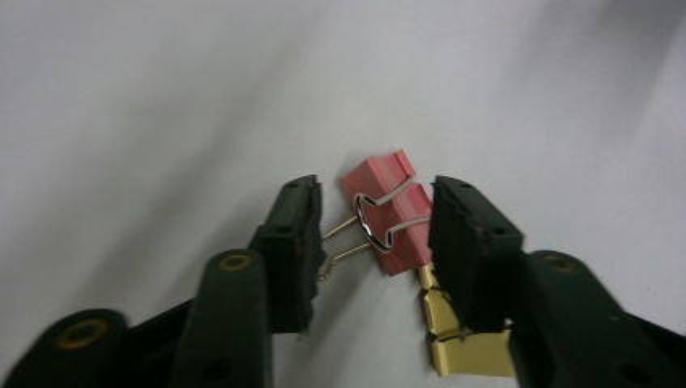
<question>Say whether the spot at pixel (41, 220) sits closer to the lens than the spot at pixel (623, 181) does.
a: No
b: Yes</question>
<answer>b</answer>
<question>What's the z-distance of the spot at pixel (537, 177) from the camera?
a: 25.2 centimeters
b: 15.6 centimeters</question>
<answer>b</answer>
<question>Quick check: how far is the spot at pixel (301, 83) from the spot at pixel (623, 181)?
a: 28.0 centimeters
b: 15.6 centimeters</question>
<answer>b</answer>
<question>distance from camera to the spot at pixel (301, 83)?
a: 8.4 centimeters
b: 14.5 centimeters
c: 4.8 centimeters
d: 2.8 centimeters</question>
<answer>b</answer>
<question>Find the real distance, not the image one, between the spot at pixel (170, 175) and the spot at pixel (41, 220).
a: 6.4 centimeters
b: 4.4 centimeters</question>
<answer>b</answer>
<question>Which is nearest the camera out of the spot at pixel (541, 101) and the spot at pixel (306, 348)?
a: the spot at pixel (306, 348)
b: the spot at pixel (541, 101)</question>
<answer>a</answer>
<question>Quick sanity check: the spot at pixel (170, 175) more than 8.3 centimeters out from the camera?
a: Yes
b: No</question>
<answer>a</answer>
